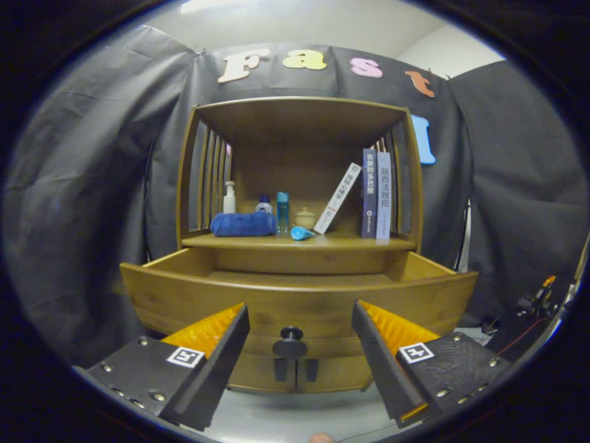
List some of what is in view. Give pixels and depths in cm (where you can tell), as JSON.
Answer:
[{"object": "cabinet", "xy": [297, 184], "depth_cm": 73.9}, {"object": "knob", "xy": [291, 335]}, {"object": "table", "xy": [303, 242]}, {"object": "blue towel", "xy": [243, 224], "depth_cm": 49.6}]

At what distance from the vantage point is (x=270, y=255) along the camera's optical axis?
1.637ft

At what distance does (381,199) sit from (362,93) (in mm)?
749

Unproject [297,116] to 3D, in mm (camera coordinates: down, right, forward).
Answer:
(-332, 3, 486)

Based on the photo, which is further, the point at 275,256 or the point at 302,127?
the point at 302,127

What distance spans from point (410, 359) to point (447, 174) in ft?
3.466

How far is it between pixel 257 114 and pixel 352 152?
16.49 inches

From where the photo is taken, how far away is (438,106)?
778mm

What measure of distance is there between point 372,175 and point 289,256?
0.324 metres

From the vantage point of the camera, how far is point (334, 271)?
1.632 feet

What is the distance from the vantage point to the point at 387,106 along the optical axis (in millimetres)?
391

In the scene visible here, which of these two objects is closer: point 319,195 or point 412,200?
point 412,200

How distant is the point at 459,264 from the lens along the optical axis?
3.076 feet

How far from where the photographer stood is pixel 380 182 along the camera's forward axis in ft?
1.524

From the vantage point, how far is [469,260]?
2.719 feet

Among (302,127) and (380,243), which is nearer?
(380,243)

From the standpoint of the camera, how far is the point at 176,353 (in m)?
0.062

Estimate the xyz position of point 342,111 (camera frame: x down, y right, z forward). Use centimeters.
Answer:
(-33.2, 12.1, 44.4)
